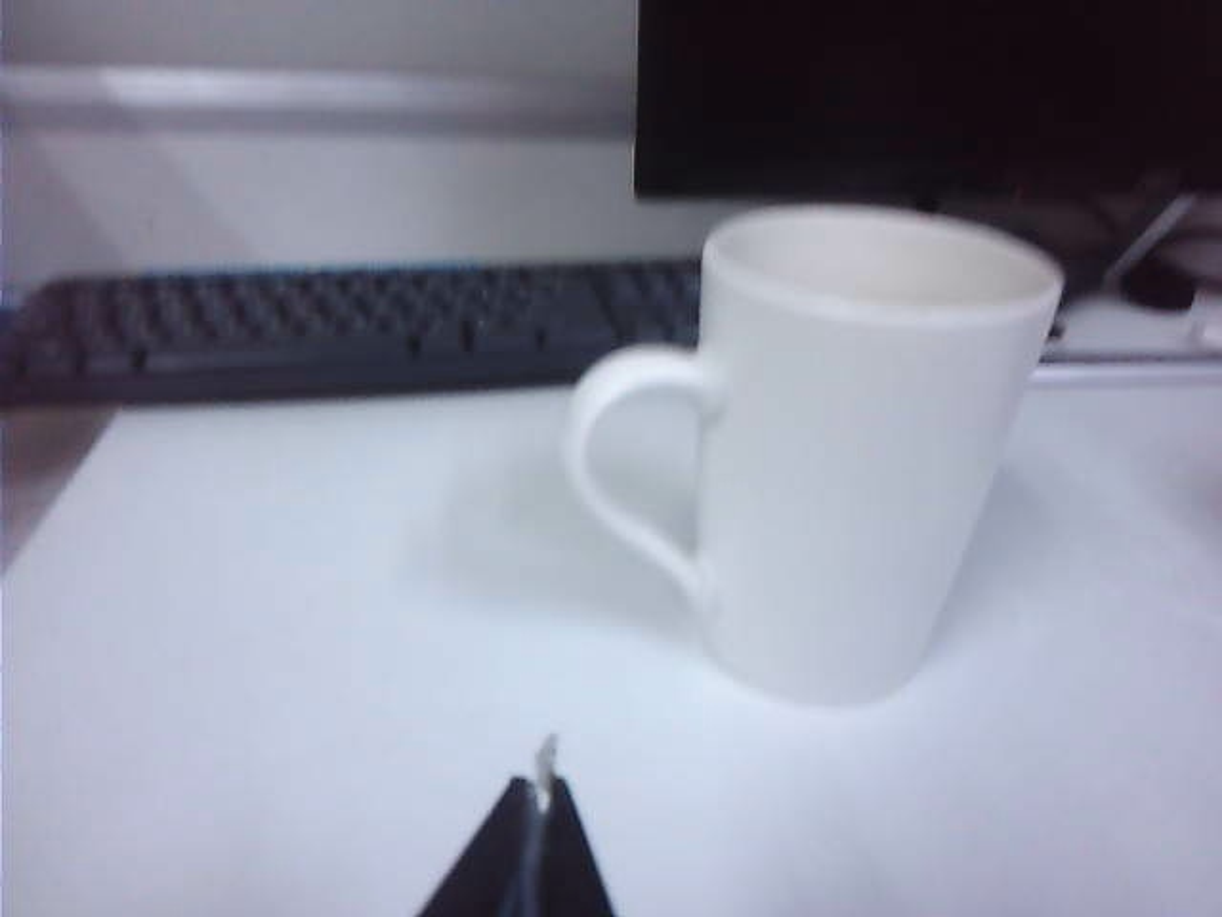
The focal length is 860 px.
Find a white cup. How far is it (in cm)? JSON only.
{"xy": [860, 367], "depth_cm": 18.8}
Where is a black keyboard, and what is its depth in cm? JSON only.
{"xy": [388, 329], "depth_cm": 41.6}
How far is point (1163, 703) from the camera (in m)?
0.254
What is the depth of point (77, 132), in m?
0.539
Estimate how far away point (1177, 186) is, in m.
0.453
